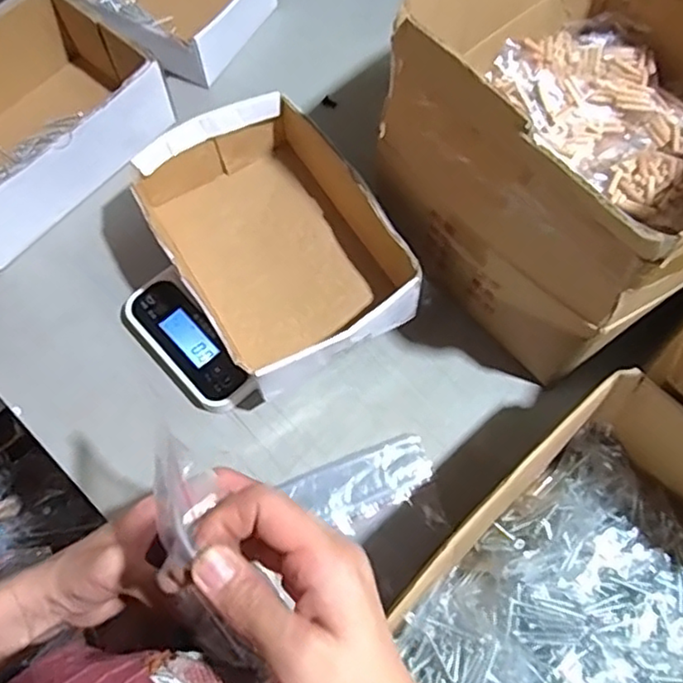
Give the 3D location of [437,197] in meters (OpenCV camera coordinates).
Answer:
(0.078, -0.117, 0.511)

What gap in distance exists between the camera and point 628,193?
1.873 feet

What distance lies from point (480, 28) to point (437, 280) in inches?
8.70

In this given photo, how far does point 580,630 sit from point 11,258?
1.972 feet

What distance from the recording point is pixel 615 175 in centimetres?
57.7

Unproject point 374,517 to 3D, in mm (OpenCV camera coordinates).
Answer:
(28, 148, 533)

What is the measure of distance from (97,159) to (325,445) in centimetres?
37.0

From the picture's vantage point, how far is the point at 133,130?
2.124 ft

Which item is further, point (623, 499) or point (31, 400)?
point (31, 400)

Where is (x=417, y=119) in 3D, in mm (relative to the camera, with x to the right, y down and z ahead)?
(58, -169, 480)

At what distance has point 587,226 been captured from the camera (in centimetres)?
40.8

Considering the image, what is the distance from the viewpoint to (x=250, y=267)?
0.594 meters

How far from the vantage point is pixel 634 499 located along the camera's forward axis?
0.507m

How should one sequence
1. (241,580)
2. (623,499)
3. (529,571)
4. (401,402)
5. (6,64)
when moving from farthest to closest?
(6,64) > (401,402) > (623,499) > (529,571) > (241,580)

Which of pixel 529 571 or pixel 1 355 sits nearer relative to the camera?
pixel 529 571

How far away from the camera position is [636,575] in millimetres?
483

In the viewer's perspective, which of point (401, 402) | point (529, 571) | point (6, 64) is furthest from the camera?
point (6, 64)

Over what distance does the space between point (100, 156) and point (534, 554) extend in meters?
0.545

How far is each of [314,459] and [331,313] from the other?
0.428 feet

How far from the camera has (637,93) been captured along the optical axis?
0.621 meters

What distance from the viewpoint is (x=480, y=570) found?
478mm

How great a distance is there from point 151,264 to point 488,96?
382 millimetres

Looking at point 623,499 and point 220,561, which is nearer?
point 220,561
